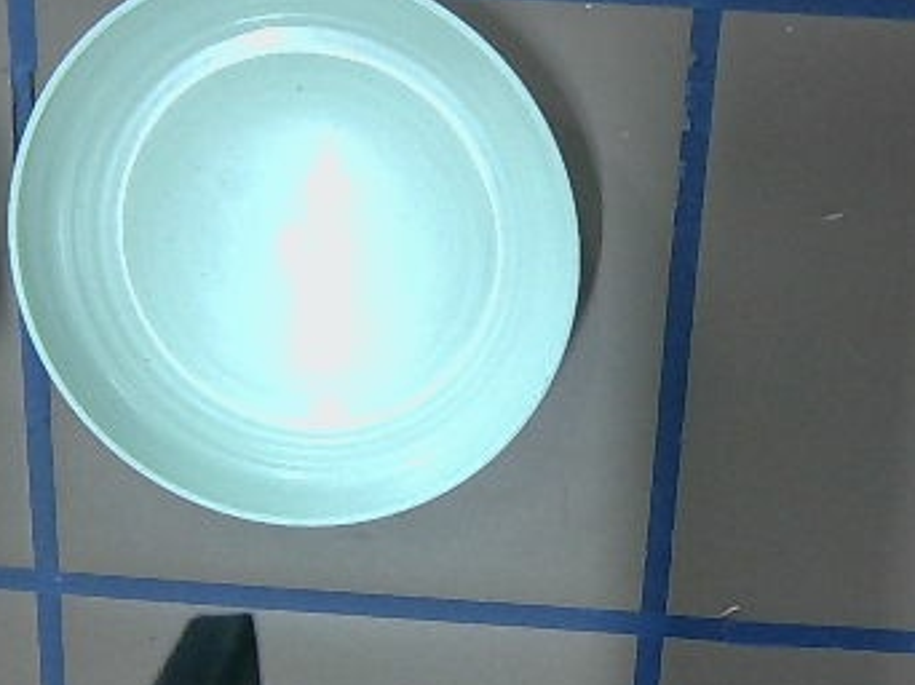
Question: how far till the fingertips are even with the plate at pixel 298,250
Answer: The plate at pixel 298,250 lies ahead of the gripper tips, along the gripper axis, by 11.5 in.

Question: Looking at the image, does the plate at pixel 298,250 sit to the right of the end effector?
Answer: no

